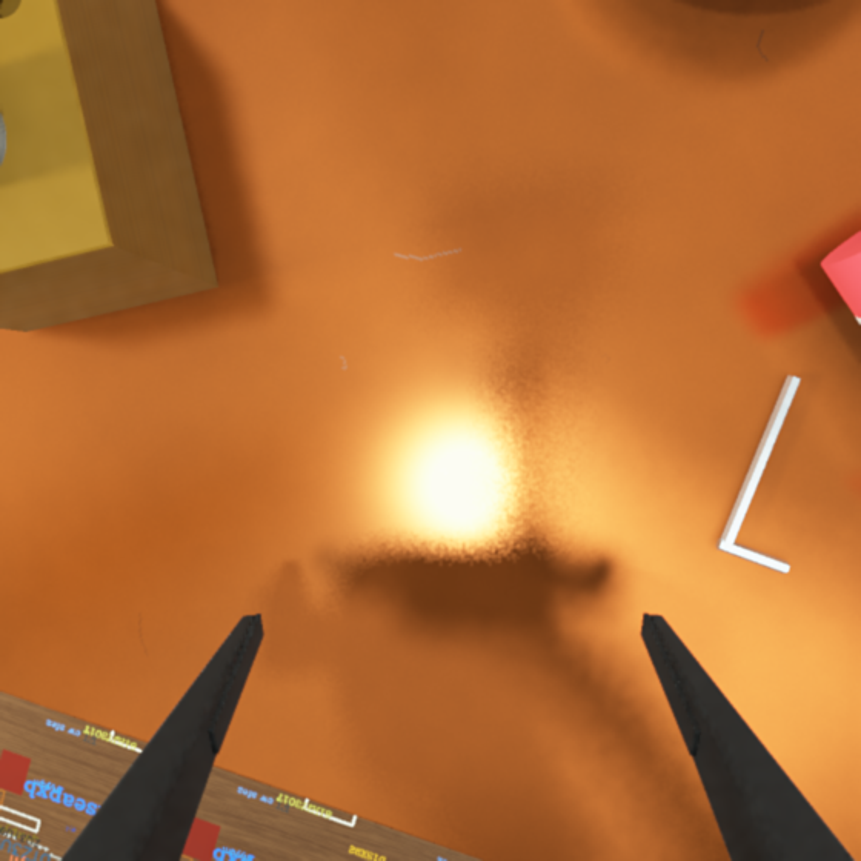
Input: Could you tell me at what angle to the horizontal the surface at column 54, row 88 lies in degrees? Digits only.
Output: 0
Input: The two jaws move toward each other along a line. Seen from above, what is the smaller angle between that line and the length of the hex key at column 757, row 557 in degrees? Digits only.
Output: 69
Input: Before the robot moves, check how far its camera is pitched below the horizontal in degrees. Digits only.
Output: 84
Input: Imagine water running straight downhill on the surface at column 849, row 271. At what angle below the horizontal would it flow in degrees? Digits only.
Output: 88
